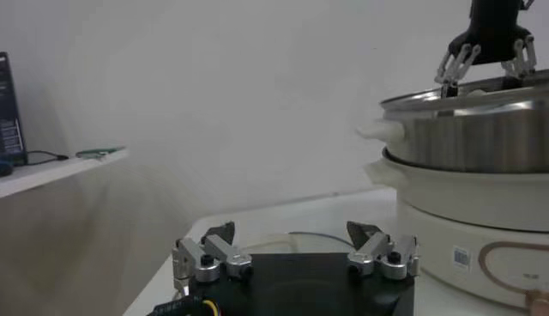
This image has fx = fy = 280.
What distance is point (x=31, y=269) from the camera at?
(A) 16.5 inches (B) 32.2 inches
B
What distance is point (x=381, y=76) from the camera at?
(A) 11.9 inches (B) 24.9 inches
B
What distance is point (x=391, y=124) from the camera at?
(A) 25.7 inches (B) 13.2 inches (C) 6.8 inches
B
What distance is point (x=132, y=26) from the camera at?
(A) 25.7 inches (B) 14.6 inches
A
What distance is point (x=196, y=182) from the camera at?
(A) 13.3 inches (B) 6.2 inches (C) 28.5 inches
C
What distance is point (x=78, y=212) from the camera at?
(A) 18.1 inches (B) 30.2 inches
B
